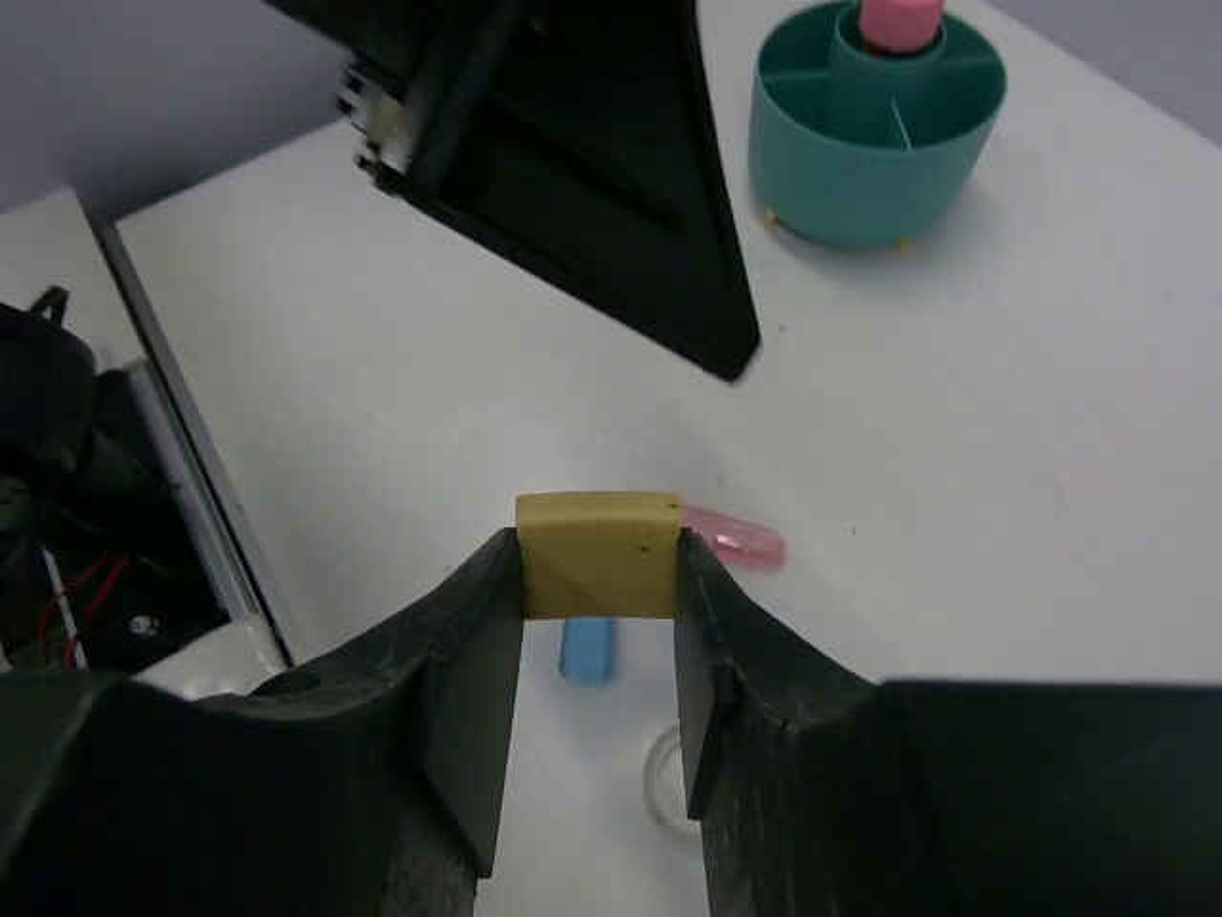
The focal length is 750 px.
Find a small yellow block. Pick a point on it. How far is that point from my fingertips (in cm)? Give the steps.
Where the fingertips would meet: pixel (598, 549), depth ≈ 14.9 cm
Small yellow block: pixel (596, 549), depth ≈ 13.9 cm
Ahead = object depth - fingertip depth = 13.9 - 14.9 = -1.0 cm
Right of the fingertips ≈ 0.0 cm
Down from the fingertips ≈ -0.1 cm
Total distance = √(ahead² + right² + down²) = √((-1.0)² + 0.0² + (-0.1)²) = 1.0 cm
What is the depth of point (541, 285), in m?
0.502
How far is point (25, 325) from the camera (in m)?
0.336
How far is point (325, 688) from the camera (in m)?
0.072
